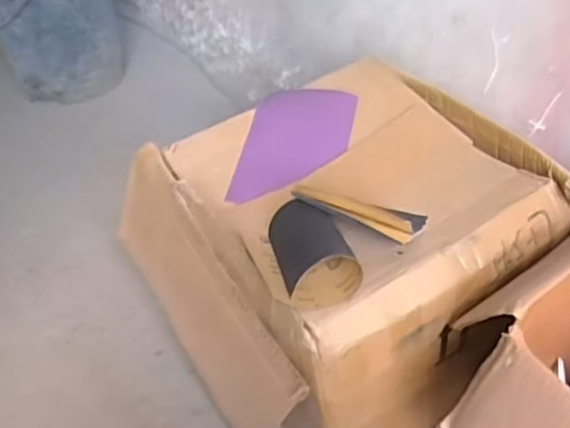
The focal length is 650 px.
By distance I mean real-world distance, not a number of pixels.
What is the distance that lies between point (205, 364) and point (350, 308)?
336 mm

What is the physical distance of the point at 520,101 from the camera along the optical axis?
0.885 m

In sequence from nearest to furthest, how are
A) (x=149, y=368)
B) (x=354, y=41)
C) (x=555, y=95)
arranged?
(x=555, y=95), (x=149, y=368), (x=354, y=41)

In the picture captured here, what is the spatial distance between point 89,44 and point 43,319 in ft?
2.468

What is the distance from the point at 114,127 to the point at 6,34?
33.2cm

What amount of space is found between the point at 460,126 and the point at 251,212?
317 mm

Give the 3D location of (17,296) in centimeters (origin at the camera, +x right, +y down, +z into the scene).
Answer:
(-45.7, 14.0, 112.3)

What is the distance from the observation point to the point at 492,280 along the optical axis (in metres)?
0.720

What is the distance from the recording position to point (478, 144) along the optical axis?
34.08 inches

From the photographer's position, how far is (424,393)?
0.797 m

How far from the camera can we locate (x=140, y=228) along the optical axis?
907 mm

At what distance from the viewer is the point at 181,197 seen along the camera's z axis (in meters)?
0.797

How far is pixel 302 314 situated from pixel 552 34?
0.478 meters

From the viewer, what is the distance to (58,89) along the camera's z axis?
61.71 inches

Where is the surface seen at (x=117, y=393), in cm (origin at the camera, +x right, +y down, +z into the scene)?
(-24.8, 26.6, 96.9)

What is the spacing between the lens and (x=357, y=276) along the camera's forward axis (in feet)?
2.160

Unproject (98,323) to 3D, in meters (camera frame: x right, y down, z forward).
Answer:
(-0.309, 0.181, 1.083)

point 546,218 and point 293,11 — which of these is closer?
point 546,218

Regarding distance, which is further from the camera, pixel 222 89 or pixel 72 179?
pixel 222 89

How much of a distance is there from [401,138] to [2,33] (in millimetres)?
1085

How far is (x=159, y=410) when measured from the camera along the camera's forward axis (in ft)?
3.071

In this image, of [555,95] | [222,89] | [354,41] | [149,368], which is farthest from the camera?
[222,89]

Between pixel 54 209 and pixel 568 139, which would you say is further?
pixel 54 209
